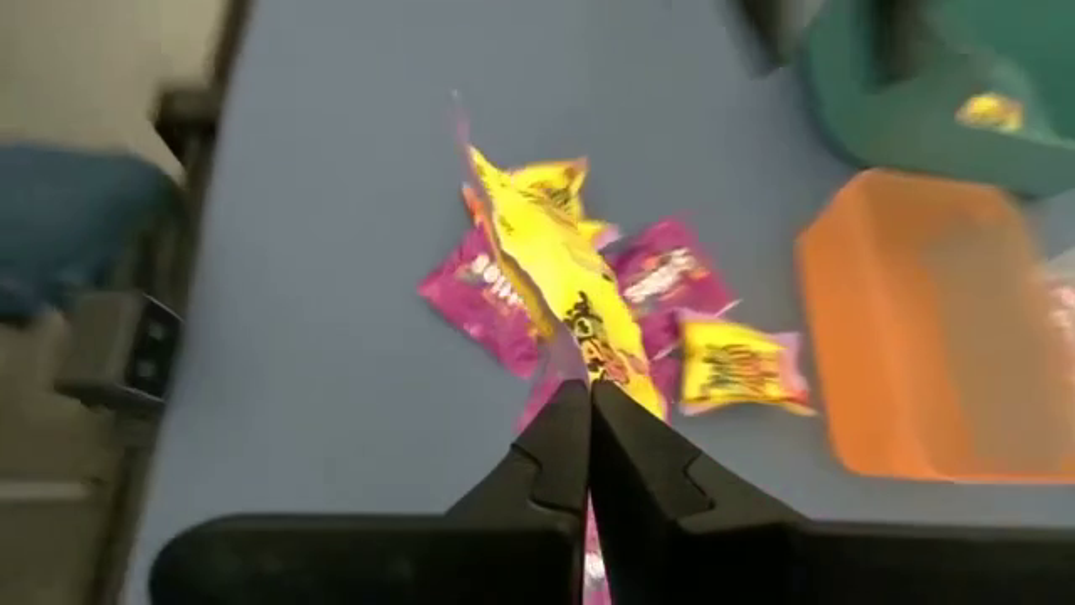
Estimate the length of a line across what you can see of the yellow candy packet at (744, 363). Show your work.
Real size ≈ 6.6 cm
Opposite edges: (684, 363), (795, 363)
Size in the image = 795 - 684 = 111 px
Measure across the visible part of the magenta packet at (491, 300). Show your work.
Real size ≈ 7.2 cm
Opposite edges: (447, 258), (538, 344)
Size in the image = √((538 - 447)² + (344 - 258)²) = 125 px
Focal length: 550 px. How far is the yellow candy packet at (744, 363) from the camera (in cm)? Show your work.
Depth = focal length · real size / size in the image = 550 · 6.6 / 111 = 32.7 cm
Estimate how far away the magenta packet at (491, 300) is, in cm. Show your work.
Depth = focal length · real size / size in the image = 550 · 7.2 / 125 = 31.7 cm
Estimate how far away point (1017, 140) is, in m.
0.368
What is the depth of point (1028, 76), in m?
0.497
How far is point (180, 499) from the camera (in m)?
0.252
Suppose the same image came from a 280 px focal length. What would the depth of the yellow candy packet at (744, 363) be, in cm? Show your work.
Depth = focal length · real size / size in the image = 280 · 6.6 / 111 = 16.6 cm
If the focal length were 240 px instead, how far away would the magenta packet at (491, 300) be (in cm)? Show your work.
Depth = focal length · real size / size in the image = 240 · 7.2 / 125 = 13.8 cm
